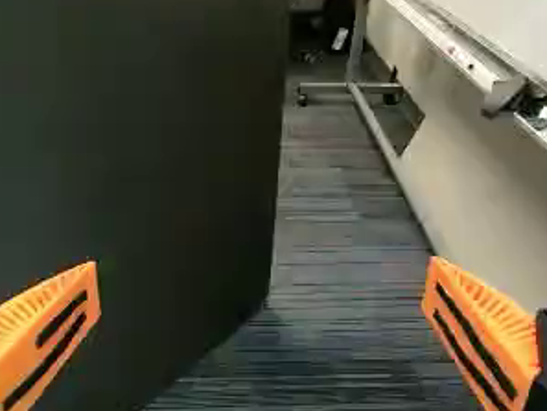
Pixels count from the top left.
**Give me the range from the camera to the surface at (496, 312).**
approximately 148 mm

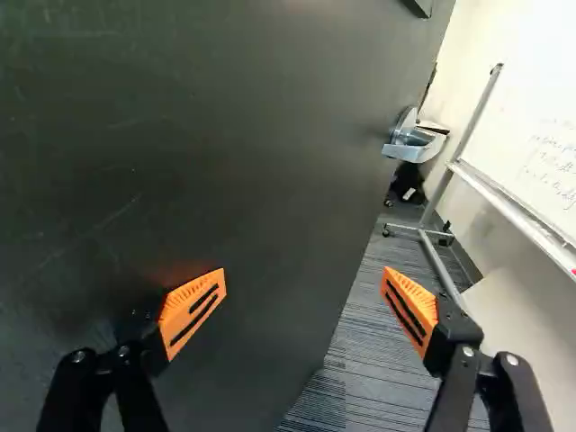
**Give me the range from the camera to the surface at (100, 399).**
approximately 93 mm

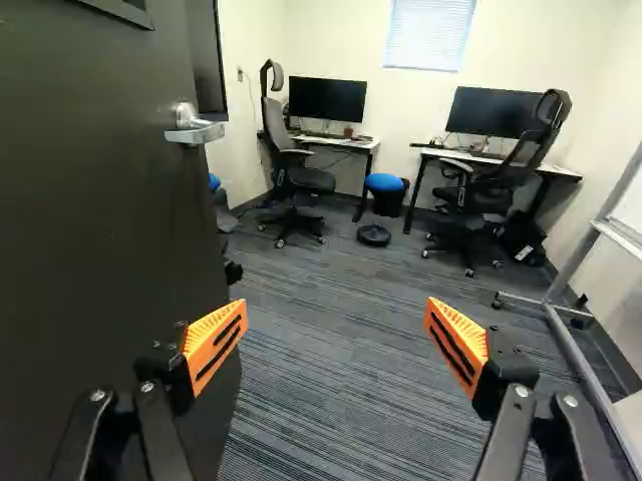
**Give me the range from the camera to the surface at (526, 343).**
approximately 1337 mm

